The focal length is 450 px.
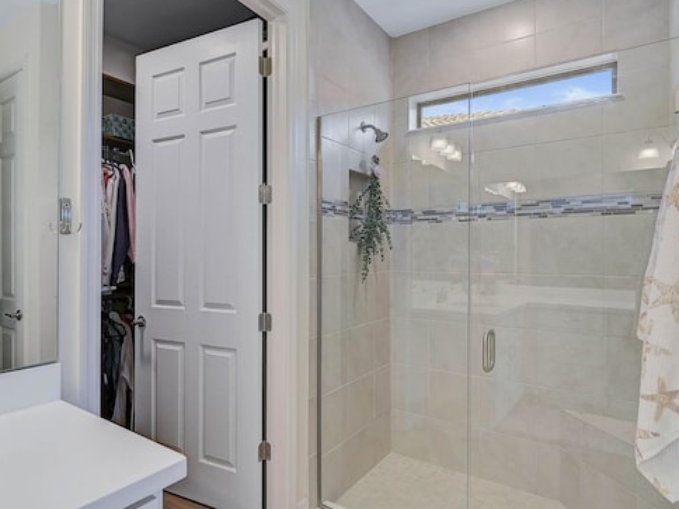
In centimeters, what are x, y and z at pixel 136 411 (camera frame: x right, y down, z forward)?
(-107, 83, 232)

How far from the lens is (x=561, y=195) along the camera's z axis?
2178 millimetres

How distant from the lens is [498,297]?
2298mm

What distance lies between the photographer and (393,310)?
8.63ft

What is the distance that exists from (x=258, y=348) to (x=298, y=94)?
3.81 ft

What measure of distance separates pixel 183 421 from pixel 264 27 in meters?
1.91

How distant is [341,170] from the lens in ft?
7.71

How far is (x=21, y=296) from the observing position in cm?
121

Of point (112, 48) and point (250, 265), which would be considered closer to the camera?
point (250, 265)

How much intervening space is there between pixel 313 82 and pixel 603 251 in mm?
1560

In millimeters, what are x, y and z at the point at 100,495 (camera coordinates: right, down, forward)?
(-432, 436, 788)

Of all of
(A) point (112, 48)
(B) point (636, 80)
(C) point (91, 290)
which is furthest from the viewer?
(A) point (112, 48)

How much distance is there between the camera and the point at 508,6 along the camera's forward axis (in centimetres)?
256

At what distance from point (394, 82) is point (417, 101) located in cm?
41

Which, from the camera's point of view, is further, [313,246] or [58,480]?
[313,246]

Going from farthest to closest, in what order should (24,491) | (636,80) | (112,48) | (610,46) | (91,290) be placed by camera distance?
(112,48) → (610,46) → (636,80) → (91,290) → (24,491)

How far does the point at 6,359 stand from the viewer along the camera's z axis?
116 cm

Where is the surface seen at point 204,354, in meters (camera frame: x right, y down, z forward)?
(-0.65, 0.48, 2.10)

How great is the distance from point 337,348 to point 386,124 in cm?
126

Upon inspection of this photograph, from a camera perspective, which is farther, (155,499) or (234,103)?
(234,103)

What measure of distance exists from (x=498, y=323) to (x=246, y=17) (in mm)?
2233

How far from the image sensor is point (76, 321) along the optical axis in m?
1.28

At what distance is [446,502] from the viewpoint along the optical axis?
7.16 feet
